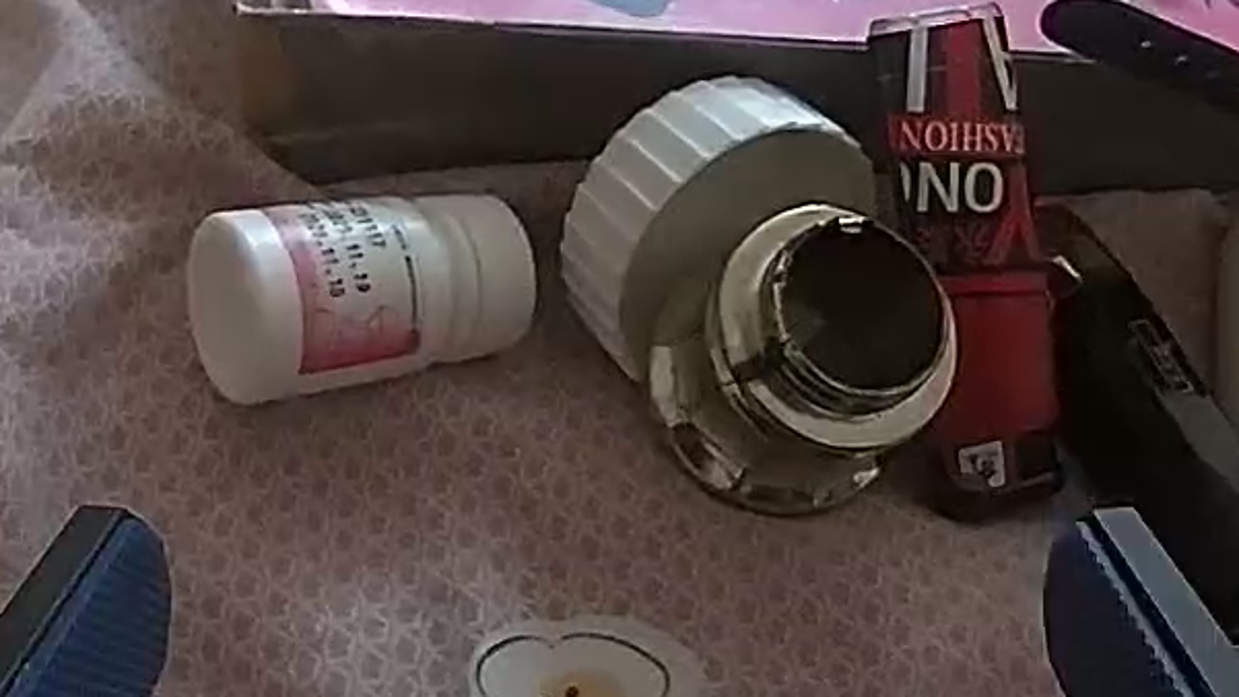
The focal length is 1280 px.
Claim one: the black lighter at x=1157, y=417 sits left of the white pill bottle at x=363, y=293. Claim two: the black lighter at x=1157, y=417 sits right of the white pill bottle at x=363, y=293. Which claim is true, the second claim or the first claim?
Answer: the second claim
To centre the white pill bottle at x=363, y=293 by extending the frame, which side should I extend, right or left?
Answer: left
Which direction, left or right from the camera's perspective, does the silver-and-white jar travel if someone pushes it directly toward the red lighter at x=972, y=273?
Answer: right
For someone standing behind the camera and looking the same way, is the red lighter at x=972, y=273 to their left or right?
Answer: right
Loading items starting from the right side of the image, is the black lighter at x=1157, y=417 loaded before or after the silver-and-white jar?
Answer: before
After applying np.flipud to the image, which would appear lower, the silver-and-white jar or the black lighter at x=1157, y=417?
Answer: the silver-and-white jar
